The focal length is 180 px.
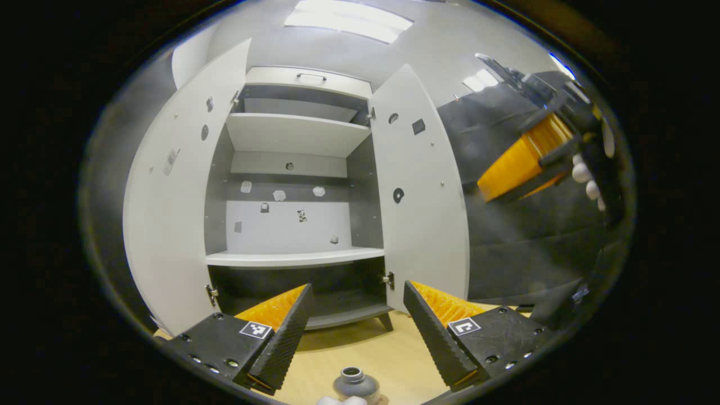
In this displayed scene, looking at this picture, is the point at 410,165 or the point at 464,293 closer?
the point at 464,293

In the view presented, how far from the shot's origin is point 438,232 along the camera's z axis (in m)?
0.304

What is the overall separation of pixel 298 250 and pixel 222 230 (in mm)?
289

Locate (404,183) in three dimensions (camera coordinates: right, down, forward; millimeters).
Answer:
(104, -58, 397)

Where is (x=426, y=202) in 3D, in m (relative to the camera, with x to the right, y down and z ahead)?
(0.131, -0.007, 0.335)

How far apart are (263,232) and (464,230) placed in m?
0.603

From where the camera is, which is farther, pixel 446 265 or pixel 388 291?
pixel 388 291

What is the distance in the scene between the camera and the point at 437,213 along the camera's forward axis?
1.012 feet

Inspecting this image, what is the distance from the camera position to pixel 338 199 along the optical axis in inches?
28.78

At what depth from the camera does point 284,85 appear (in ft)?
1.405

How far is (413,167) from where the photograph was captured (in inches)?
14.54

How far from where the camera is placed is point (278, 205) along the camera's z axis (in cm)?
61.4

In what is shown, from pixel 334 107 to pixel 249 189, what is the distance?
48.1 cm

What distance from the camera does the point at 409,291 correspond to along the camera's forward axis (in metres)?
0.130

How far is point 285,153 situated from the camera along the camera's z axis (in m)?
0.665

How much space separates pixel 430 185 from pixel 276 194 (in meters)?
0.532

